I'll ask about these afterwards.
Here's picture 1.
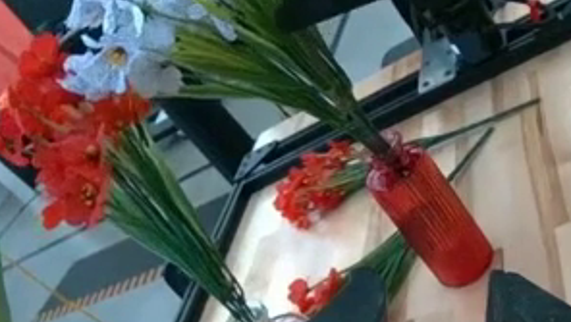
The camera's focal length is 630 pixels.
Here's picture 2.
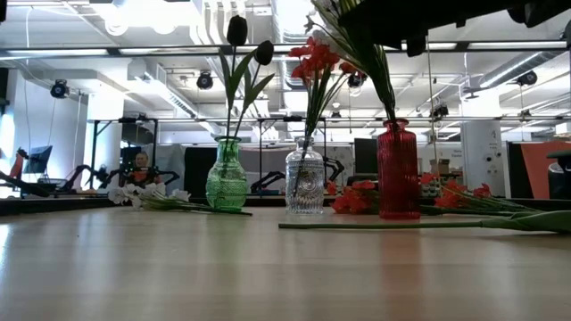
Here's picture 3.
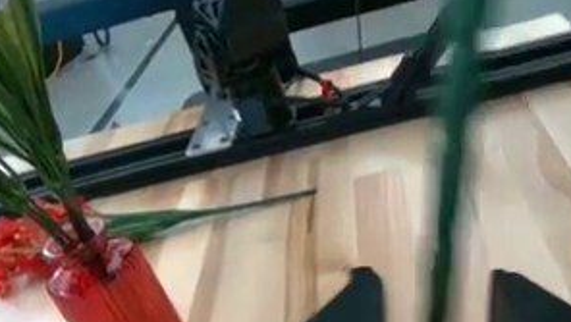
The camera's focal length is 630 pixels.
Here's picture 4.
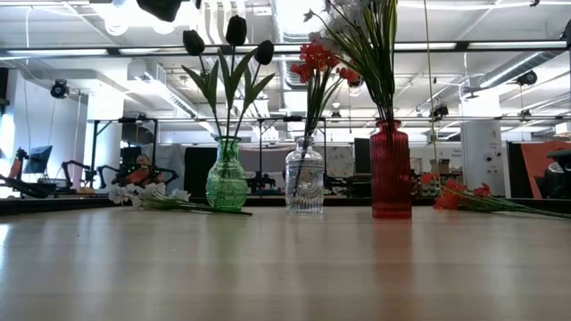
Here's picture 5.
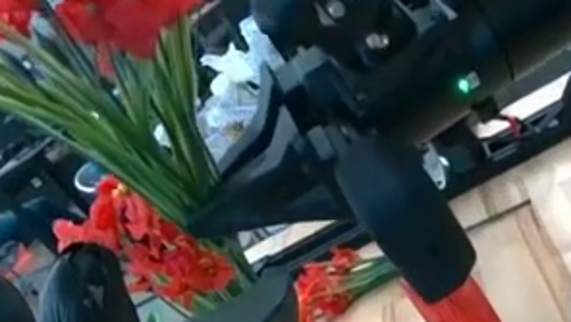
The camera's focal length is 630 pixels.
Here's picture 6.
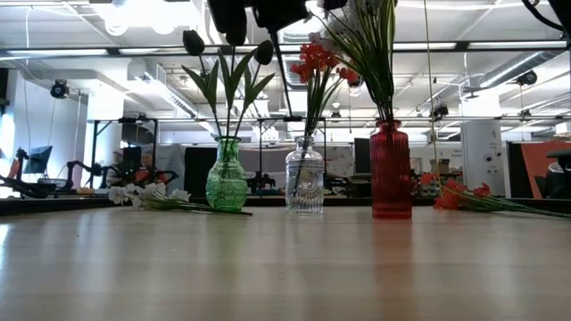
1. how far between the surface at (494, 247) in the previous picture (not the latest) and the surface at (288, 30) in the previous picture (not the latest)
~18.9 inches.
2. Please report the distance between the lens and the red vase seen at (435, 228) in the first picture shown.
~17.8 inches.
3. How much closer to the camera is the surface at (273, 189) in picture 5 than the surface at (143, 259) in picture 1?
125.5 inches.
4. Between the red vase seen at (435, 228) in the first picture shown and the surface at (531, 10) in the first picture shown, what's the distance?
~14.5 inches.
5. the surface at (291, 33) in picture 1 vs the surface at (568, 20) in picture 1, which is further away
The surface at (568, 20) in picture 1.
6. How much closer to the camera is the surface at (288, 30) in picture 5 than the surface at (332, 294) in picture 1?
11.0 inches.
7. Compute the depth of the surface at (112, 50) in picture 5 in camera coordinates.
~9.9 inches.
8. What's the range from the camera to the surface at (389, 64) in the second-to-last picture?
~9.9 inches.
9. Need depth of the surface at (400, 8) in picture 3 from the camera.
~36.2 inches.
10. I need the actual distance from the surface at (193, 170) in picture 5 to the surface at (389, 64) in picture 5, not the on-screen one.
~3.9 inches.
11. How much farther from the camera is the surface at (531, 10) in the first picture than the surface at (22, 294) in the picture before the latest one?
15.0 inches.
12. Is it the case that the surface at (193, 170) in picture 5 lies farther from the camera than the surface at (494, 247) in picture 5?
No.
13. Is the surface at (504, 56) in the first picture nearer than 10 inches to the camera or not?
No.
